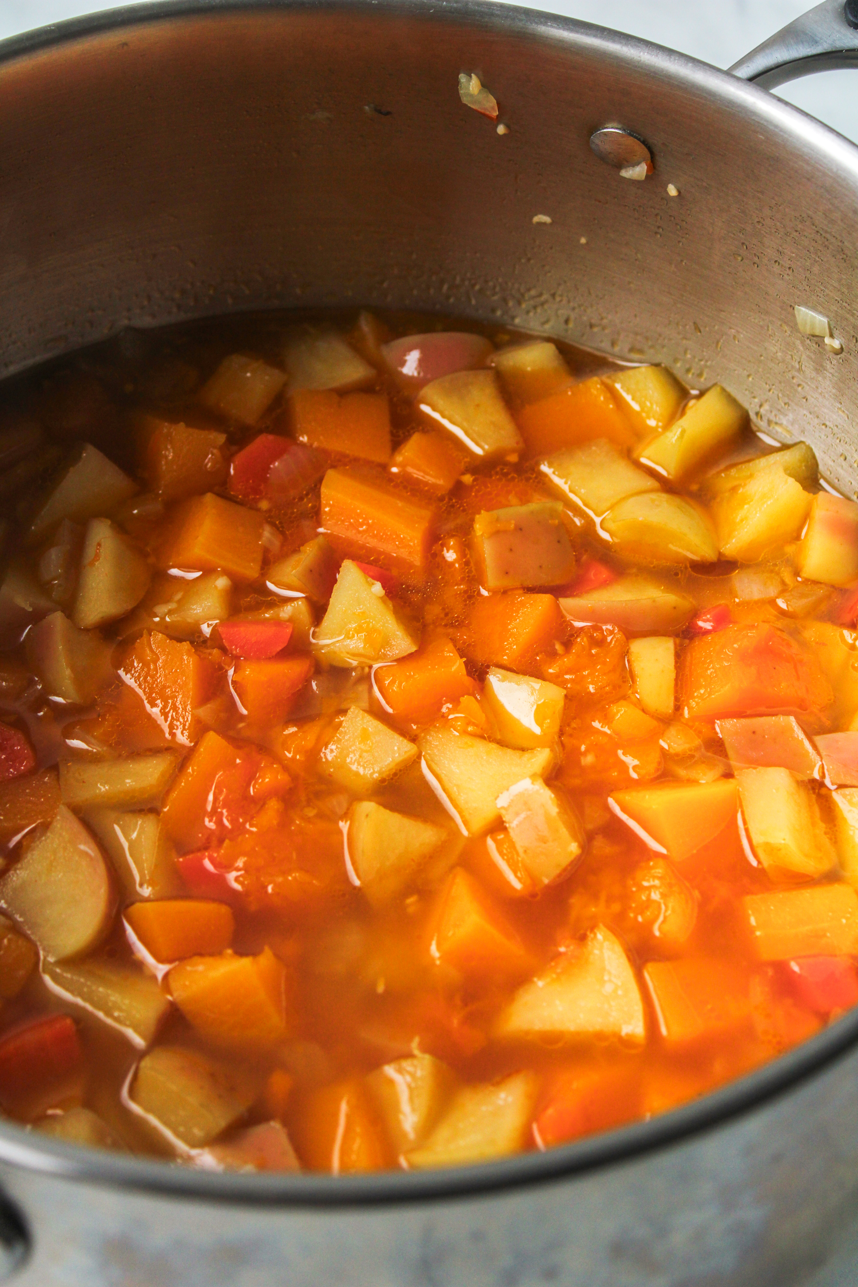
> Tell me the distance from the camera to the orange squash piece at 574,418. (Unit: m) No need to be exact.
0.44 m
